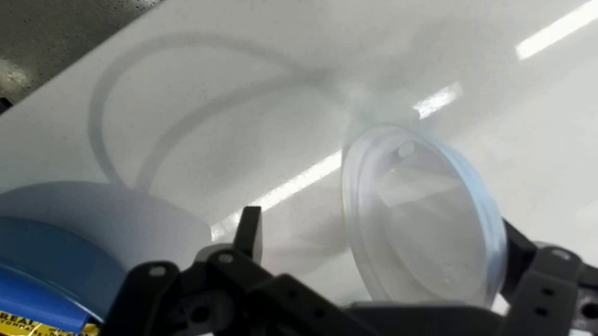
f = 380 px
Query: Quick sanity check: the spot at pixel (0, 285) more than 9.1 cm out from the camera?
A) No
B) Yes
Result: B)
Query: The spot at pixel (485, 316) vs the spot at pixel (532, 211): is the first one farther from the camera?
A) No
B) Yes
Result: A)
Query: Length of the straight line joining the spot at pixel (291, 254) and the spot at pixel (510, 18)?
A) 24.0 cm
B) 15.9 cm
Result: B)
